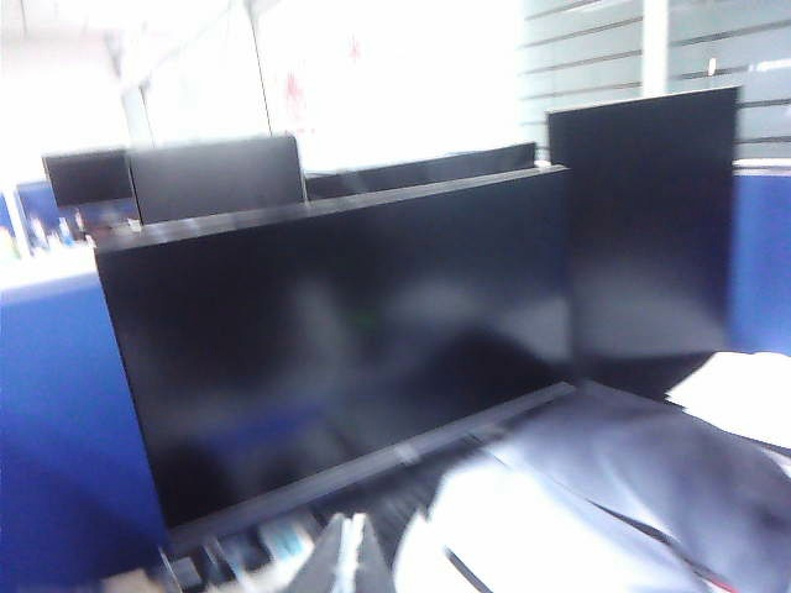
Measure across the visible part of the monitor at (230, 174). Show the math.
Actual size ≈ 27.5 cm
Edge pixels: (135, 188), (299, 165)
Apparent size = √((299 − 135)² + (188 − 165)²) = 166 px
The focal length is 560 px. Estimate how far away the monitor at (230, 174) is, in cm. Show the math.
Depth = focal length × actual size / apparent size = 560 × 27.5 / 166 = 92.8 cm
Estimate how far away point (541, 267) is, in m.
0.827
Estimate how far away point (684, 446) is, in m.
0.717
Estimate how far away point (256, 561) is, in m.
0.744
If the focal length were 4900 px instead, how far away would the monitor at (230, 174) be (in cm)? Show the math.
Depth = focal length × actual size / apparent size = 4900 × 27.5 / 166 = 811.7 cm
